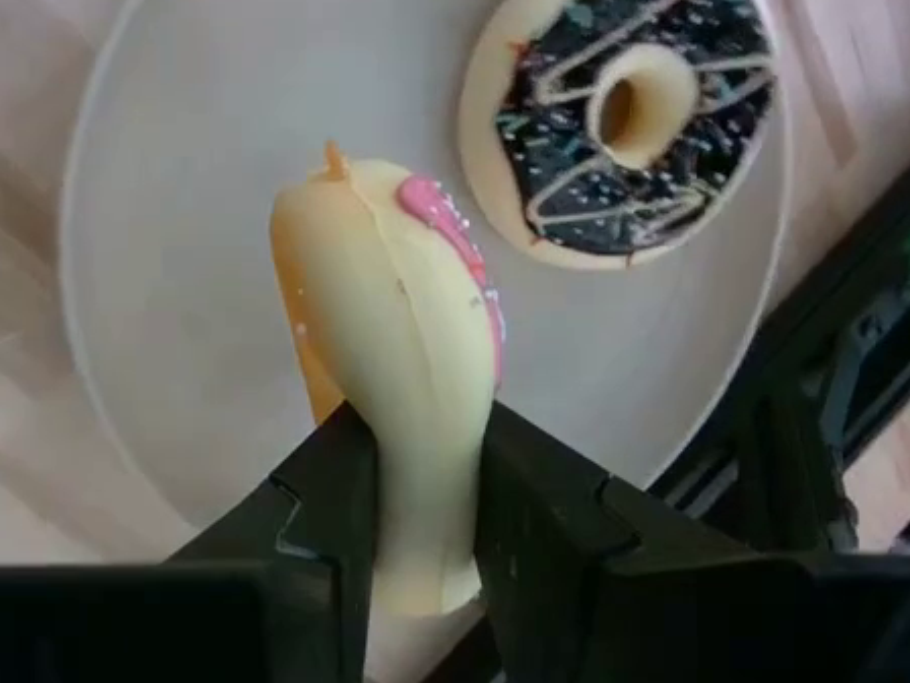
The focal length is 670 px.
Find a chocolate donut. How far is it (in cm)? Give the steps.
Location: (596, 204)
Endpoints: (462, 110), (768, 110)
Apparent size = 768 − 462 = 306 px
True size ≈ 7.9 cm
Distance = focal length × true size / apparent size = 670 × 7.9 / 306 = 17.3 cm
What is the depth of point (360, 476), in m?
0.075
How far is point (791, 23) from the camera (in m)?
0.214
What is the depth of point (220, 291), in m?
0.164
